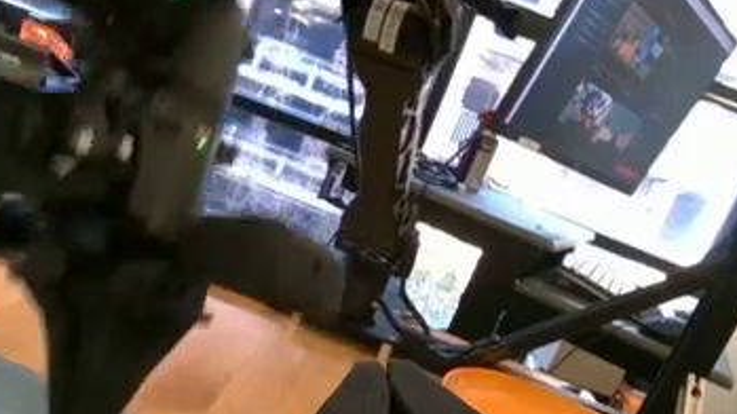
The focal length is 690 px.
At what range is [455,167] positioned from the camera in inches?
53.33

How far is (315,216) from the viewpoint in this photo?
10.783ft

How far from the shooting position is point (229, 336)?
2.165 ft

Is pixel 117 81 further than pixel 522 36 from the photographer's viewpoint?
No

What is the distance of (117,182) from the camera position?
0.813 ft

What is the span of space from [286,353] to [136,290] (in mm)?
434

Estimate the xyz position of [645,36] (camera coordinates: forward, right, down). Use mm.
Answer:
(1223, 463, -283)

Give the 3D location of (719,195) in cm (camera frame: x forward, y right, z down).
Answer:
(333.4, 162.7, -4.5)

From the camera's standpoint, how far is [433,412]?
0.276 ft

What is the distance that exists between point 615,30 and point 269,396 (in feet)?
2.885

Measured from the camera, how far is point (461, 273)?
1.196 metres

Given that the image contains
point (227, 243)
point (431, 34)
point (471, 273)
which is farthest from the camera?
point (471, 273)

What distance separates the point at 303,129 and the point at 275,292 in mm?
3031

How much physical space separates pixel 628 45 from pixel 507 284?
17.52 inches

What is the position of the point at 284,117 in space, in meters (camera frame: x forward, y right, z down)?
(3.232, -0.402, -0.413)

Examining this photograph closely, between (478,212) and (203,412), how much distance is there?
759 millimetres

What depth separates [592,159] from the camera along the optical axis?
1331mm

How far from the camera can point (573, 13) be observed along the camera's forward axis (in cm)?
107.1

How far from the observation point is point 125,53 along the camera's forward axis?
0.250 m

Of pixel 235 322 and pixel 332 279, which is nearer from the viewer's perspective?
pixel 332 279

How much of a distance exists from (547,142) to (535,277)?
23.2 centimetres

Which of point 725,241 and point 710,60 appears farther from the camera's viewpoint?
point 710,60

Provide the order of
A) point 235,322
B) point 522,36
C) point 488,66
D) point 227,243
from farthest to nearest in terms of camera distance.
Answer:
point 488,66 → point 522,36 → point 235,322 → point 227,243
